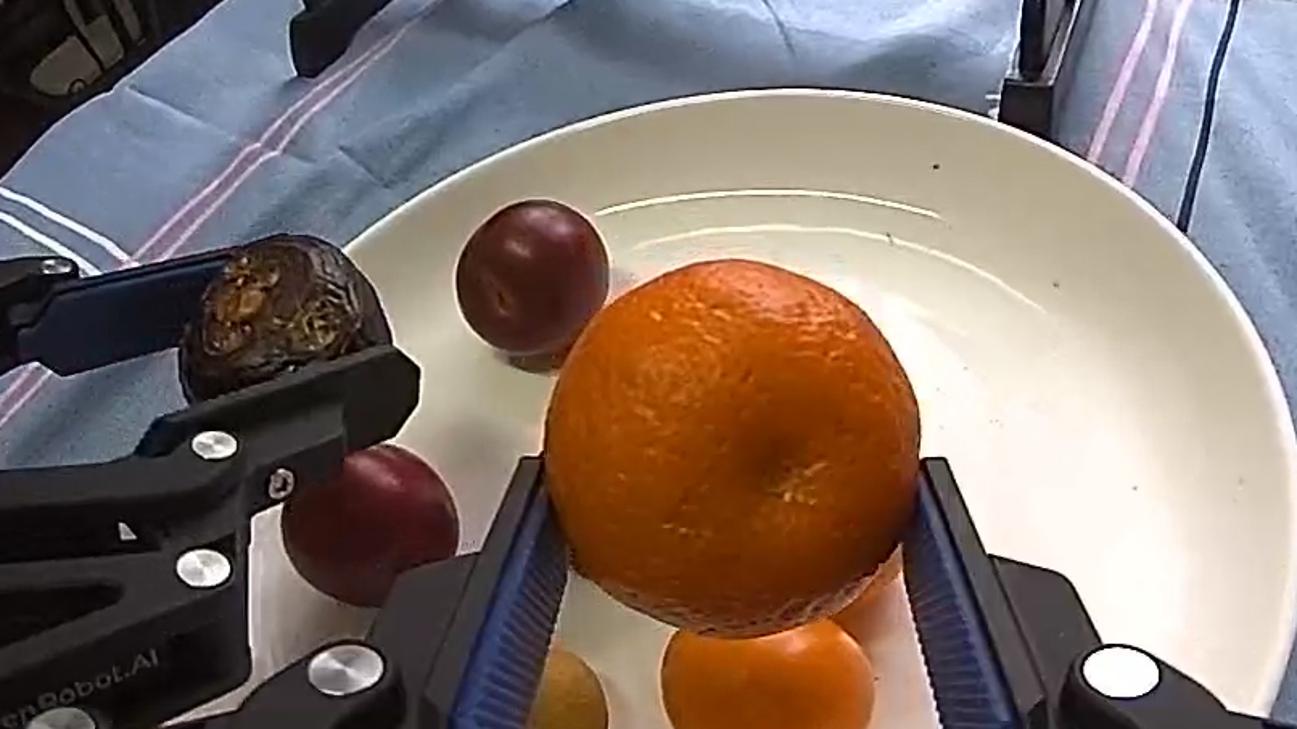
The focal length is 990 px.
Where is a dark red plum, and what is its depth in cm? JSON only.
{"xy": [535, 277], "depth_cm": 24.8}
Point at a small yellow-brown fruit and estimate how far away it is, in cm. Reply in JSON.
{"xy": [564, 716], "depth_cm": 16.5}
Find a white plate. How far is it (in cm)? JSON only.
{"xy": [1151, 475], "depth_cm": 19.9}
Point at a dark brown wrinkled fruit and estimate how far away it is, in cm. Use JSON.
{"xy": [282, 322], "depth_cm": 16.4}
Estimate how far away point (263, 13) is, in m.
0.494
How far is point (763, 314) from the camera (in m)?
0.112
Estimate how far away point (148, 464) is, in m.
0.119
